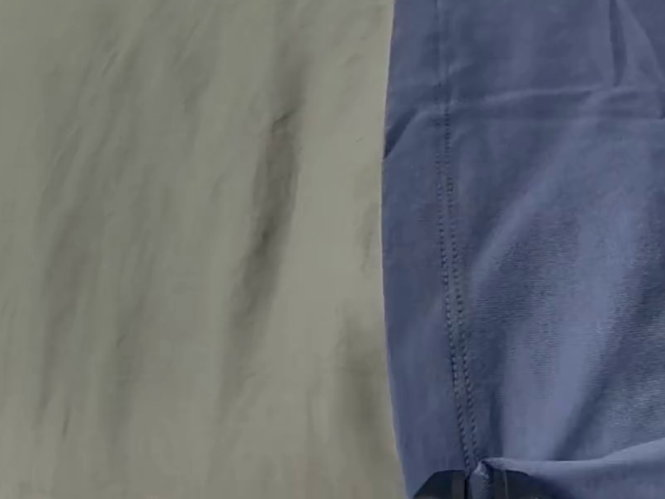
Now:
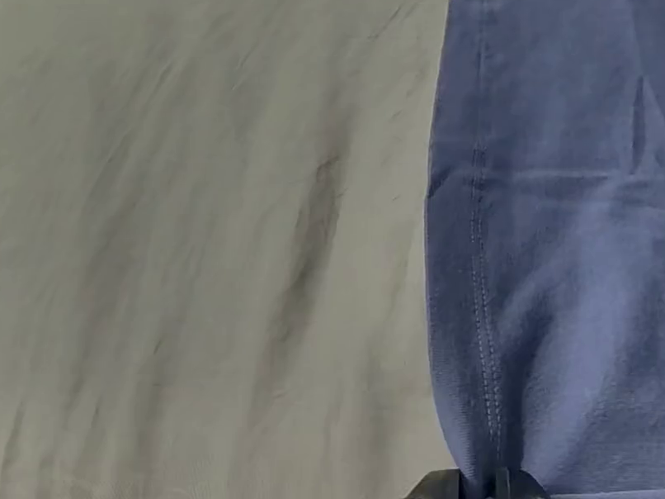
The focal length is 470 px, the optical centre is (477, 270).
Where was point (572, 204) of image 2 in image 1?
[554, 123]
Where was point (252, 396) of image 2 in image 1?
[222, 379]
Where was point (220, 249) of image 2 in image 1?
[176, 226]
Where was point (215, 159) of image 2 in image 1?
[166, 134]
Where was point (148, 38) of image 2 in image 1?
[94, 34]
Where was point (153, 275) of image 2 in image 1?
[110, 266]
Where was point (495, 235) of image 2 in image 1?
[473, 164]
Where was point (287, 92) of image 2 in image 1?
[235, 56]
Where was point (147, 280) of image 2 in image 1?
[105, 272]
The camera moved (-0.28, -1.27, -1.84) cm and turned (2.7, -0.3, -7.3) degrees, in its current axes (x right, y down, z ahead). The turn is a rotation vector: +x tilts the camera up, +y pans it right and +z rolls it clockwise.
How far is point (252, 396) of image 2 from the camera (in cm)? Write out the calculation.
Match in image 1: (222, 379)
Lens distortion: too large to triangulate
Depth ≈ 13.2 cm
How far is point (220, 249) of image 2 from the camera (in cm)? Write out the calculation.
Match in image 1: (176, 226)
Lens distortion: too large to triangulate
Depth ≈ 15.1 cm
